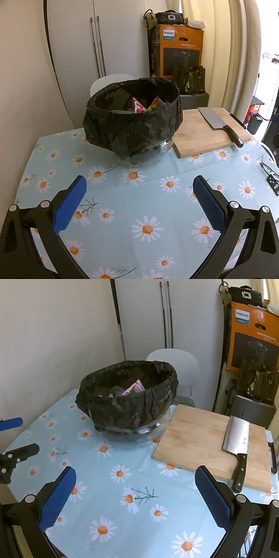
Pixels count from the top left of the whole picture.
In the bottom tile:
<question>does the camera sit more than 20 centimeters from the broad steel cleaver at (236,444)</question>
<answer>Yes.</answer>
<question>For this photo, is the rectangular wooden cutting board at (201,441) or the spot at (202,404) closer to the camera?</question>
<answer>rectangular wooden cutting board at (201,441)</answer>
